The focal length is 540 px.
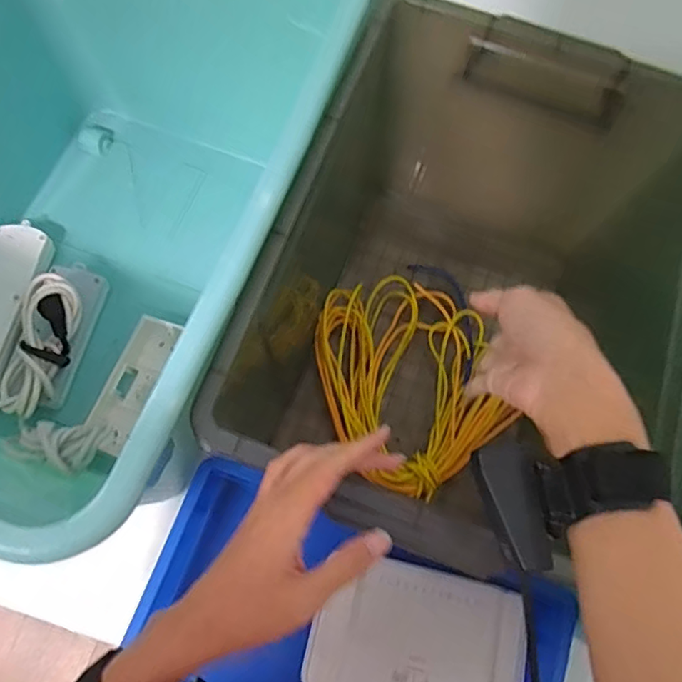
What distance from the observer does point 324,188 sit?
2.533 ft

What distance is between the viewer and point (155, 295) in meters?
0.76

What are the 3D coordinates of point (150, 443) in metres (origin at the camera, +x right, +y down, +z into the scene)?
(-0.128, 0.069, 0.365)

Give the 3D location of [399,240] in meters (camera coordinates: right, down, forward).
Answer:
(0.085, -0.147, 0.798)

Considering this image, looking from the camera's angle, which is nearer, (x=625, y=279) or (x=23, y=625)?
(x=625, y=279)

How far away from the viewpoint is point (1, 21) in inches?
25.17

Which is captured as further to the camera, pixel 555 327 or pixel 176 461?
pixel 176 461

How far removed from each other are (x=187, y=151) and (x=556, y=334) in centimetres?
63.6

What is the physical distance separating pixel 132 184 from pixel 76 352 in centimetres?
26.1

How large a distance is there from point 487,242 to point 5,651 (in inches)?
54.52

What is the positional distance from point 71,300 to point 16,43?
0.33m

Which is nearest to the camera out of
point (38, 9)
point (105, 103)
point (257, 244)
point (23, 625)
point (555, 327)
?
point (555, 327)

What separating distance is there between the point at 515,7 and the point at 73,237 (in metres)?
1.22

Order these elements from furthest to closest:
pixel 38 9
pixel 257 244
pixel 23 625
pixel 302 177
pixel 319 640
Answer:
pixel 23 625, pixel 38 9, pixel 319 640, pixel 302 177, pixel 257 244

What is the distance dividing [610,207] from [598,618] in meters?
0.56

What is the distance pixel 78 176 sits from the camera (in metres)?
0.79

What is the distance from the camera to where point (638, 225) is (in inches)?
26.22

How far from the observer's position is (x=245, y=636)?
1.025ft

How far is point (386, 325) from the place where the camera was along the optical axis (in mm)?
740

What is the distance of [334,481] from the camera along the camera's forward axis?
1.105ft

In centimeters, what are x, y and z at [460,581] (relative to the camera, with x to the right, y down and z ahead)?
(13.6, 27.3, 61.8)

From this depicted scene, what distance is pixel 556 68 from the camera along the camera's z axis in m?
0.56

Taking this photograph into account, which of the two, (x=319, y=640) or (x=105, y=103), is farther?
(x=105, y=103)
